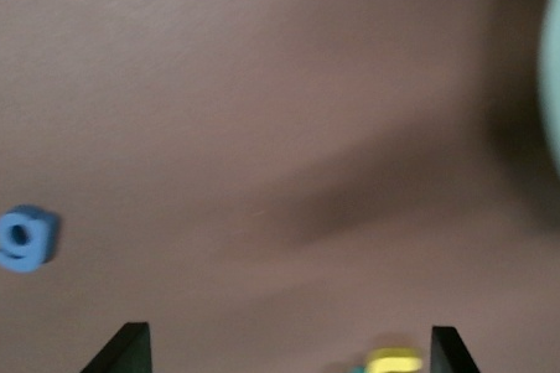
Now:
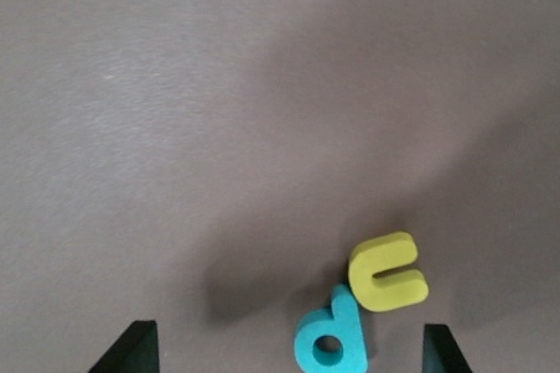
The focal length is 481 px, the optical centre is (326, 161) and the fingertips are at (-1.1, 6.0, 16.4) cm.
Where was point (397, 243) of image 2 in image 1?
[406, 359]
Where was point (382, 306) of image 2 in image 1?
out of view
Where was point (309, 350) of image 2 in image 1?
out of view
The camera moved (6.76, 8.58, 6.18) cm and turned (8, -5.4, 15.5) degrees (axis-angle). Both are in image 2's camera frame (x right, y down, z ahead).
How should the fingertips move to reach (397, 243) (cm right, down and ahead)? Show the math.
Match in image 1: (406, 359)
Lens distortion: small
Without the rotation = (406, 359) rotated by (-8, 5.4, -15.5) degrees = (525, 410)
Parallax in y = 410 - 243 = 167 px
Pixels from centre = 410 - 161 = 249 px
Depth = (focal length * move down - pixels from centre * move ahead) / parallax = (481 * 8.58 - 249 * 6.18) / 167 = (4126.98 - 1538.82) / 167 = 2588.16 / 167 = 15.5 cm
Right of the camera = (x - centre x) * depth / focal length = (397 - 326) * 15.5 / 481 = 2.3 cm
Down from the camera = (y - centre y) * depth / focal length = (243 - 161) * 15.5 / 481 = 2.6 cm
Offset = (right, down, depth) - fingertips = (2.3, 2.6, 15.5) - (-1.1, 6.0, 16.4) = (3.4, -3.4, -0.9) cm
Is that point where the fingertips would close? no
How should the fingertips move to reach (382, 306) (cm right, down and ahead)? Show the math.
Match in image 1: out of view, so can't triangulate
Depth by eye ~ 15.9 cm
Right of the camera = (x - centre x) * depth / focal length = (382 - 326) * 15.9 / 481 = 1.9 cm
Down from the camera = (y - centre y) * depth / focal length = (306 - 161) * 15.9 / 481 = 4.8 cm
Offset = (right, down, depth) - fingertips = (1.9, 4.8, 15.9) - (-1.1, 6.0, 16.4) = (3.0, -1.2, -0.5) cm
Is that point where the fingertips would close? maybe
